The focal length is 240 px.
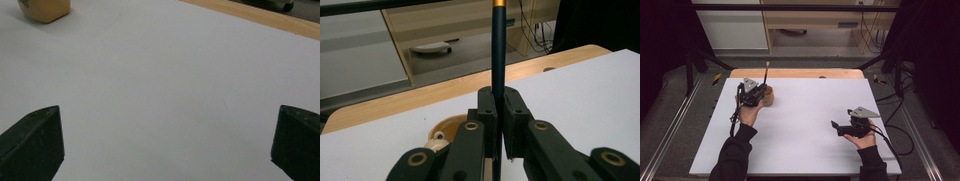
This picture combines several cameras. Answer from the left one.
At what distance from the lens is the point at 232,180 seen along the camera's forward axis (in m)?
0.19

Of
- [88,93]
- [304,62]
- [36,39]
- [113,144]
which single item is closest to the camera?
[113,144]

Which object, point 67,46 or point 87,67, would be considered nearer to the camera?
point 87,67

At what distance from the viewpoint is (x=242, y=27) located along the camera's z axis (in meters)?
0.36

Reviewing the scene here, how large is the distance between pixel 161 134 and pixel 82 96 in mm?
99

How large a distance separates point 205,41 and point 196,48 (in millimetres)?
21

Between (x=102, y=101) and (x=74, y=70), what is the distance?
68 mm

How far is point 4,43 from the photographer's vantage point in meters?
0.32

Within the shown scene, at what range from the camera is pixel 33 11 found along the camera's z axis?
345 mm

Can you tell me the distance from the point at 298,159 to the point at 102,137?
169 mm

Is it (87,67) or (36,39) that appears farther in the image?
(36,39)

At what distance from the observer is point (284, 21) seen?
0.42 metres

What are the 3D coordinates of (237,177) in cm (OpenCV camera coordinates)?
(6.4, 7.1, 19.4)

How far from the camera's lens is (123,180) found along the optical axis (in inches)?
7.39

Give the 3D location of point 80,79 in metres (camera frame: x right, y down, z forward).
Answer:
(-0.093, -0.013, 0.273)

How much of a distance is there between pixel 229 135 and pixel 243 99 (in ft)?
0.18

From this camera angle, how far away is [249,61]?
1.002ft

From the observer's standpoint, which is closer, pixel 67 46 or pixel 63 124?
pixel 63 124

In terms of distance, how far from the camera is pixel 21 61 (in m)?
0.29

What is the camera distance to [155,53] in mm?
313

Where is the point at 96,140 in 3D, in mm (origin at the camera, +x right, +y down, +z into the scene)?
(-59, 46, 215)

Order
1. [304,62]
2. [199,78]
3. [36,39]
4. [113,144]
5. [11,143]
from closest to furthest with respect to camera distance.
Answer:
[11,143] → [113,144] → [199,78] → [304,62] → [36,39]

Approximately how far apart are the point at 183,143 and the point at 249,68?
0.459 ft
